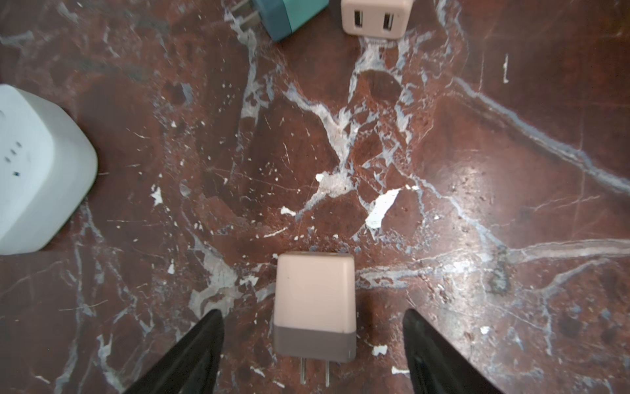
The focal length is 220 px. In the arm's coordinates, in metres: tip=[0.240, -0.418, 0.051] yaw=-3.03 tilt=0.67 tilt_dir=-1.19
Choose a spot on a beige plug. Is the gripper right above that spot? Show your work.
Beige plug: at (315, 299)
Where the gripper would land: (318, 313)
Error right in the picture ~ -0.001 m
Error up in the picture ~ 0.006 m
Picture right, in the arm's axes = (cos(yaw), sin(yaw)) = (cos(-3.03), sin(-3.03)) = (-0.994, -0.111)
Picture up, in the arm's axes = (-sin(yaw), cos(yaw)) = (0.111, -0.994)
Move = error right * picture right + error up * picture up = -0.001 * (-0.994, -0.111) + 0.006 * (0.111, -0.994) = (0.002, -0.006) m
New position = tip + move = (0.240, -0.418) + (0.002, -0.006) = (0.242, -0.424) m
Distance to move = sqrt(0.002**2 + (-0.006)**2) = 0.006 m
Lined up (within 0.02 m)? 0.006 < 0.02, so yes
